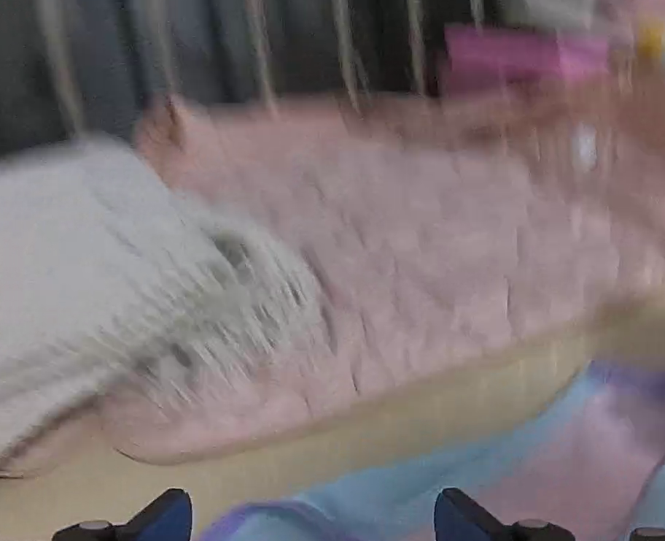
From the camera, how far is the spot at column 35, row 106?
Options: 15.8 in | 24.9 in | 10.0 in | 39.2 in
24.9 in
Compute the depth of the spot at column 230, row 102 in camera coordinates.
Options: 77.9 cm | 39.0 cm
77.9 cm
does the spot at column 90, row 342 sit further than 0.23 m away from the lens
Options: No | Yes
Yes
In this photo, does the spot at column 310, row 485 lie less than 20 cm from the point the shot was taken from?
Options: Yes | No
No
